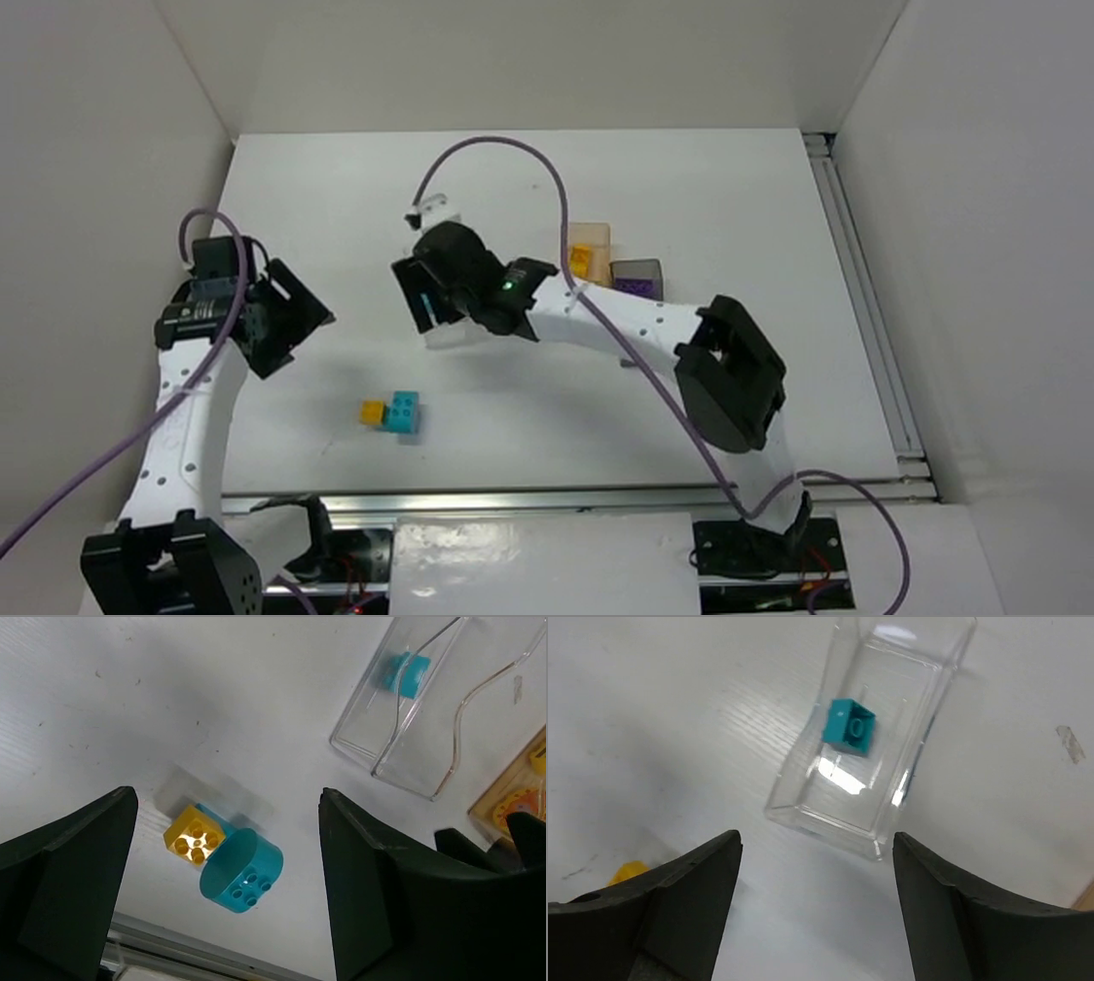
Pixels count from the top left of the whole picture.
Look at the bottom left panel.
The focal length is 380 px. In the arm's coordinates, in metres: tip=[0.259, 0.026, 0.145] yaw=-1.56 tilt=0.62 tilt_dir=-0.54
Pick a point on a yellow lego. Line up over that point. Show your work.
Yellow lego: at (193, 834)
Spot straight below the gripper: (159, 712)
Offset right in the picture ≈ 0.012 m
Offset up in the picture ≈ -0.081 m
Picture right, in the arm's axes = (cos(yaw), sin(yaw)) = (cos(-1.56), sin(-1.56)) = (0.011, -1.000)
Picture up, in the arm's axes = (-sin(yaw), cos(yaw)) = (1.000, 0.011)
Move = offset right × picture right + offset up × picture up = 0.012 × (0.011, -1.000) + (-0.081) × (1.000, 0.011) = (-0.081, -0.013) m
Goal = tip + move = (0.259, 0.026) + (-0.081, -0.013) = (0.178, 0.013) m
Length of the move = √((-0.081)² + (-0.013)²) = 0.082 m
Lined up to begin with (within 0.02 m)? 0.082 ≥ 0.02, so no
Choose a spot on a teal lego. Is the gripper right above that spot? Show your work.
Teal lego: at (241, 870)
Spot straight below the gripper: (159, 712)
Offset right in the picture ≈ 0.043 m
Offset up in the picture ≈ -0.107 m
Picture right, in the arm's axes = (cos(yaw), sin(yaw)) = (cos(-1.56), sin(-1.56)) = (0.011, -1.000)
Picture up, in the arm's axes = (-sin(yaw), cos(yaw)) = (1.000, 0.011)
Move = offset right × picture right + offset up × picture up = 0.043 × (0.011, -1.000) + (-0.107) × (1.000, 0.011) = (-0.107, -0.044) m
Goal = tip + move = (0.259, 0.026) + (-0.107, -0.044) = (0.152, -0.018) m
Length of the move = √((-0.107)² + (-0.044)²) = 0.116 m
Lined up (within 0.02 m)? 0.116 ≥ 0.02, so no
